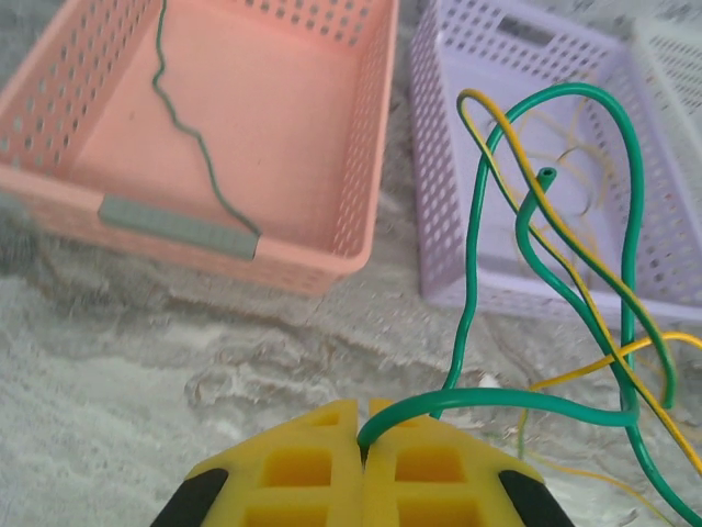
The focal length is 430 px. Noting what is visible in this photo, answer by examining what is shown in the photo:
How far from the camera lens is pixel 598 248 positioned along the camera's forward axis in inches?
17.65

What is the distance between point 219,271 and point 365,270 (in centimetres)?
11.4

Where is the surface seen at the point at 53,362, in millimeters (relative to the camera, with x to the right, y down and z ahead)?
(-179, 58, 251)

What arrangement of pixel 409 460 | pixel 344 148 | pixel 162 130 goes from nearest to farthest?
pixel 409 460, pixel 162 130, pixel 344 148

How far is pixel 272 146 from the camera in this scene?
1.191ft

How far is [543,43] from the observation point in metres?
0.48

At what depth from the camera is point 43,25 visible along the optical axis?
344 millimetres

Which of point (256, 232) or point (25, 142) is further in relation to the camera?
point (256, 232)

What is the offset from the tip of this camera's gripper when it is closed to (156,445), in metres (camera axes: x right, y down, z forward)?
(-0.119, 0.072, 0.159)

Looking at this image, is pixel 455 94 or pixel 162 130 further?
pixel 455 94

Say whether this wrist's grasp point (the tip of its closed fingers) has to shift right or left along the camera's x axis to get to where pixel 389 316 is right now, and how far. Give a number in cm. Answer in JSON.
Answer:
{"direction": "right", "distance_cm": 2.5}

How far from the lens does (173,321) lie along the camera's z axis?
283 mm

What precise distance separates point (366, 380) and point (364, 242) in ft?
0.36

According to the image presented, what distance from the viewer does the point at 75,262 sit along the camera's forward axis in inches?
10.93

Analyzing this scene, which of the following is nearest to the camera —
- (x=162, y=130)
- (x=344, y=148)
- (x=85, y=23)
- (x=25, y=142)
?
(x=25, y=142)

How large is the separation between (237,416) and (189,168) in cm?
18.7

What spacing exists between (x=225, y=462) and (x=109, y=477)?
0.741 feet

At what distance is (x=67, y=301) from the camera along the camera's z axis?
26.7 centimetres

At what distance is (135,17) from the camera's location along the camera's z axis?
341 millimetres

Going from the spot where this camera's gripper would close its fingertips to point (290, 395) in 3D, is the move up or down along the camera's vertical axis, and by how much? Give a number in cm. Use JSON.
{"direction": "down", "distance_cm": 5.3}

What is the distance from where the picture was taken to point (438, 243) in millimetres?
332

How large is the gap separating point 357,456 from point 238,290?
0.25m

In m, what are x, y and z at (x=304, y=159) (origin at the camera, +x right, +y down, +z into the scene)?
(-0.044, -0.089, 0.368)

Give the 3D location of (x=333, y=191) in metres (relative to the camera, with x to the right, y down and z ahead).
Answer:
(-0.019, -0.061, 0.364)

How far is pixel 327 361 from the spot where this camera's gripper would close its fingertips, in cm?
21.8

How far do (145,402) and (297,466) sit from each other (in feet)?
0.74

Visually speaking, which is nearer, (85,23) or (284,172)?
(85,23)
